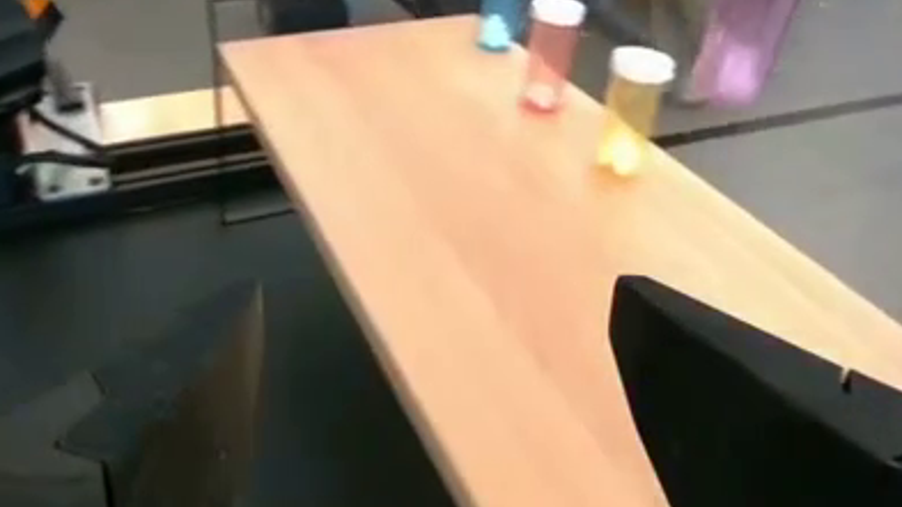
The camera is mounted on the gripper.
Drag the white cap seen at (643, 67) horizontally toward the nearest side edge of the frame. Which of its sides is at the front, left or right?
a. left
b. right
b
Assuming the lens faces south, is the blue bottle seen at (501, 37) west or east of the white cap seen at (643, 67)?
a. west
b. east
b
